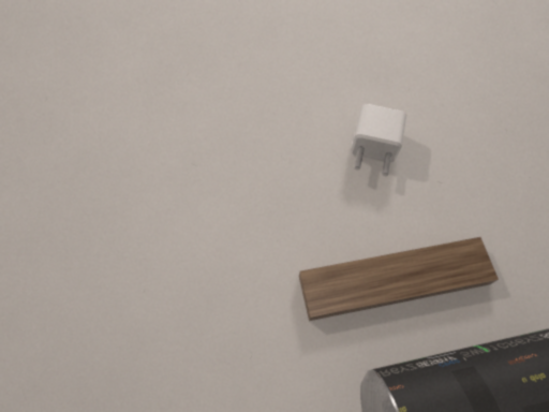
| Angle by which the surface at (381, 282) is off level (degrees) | 0 deg |
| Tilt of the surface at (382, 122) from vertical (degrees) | 90 deg |
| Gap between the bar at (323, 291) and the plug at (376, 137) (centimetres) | 5.3 cm |
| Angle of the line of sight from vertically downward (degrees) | 25 deg |
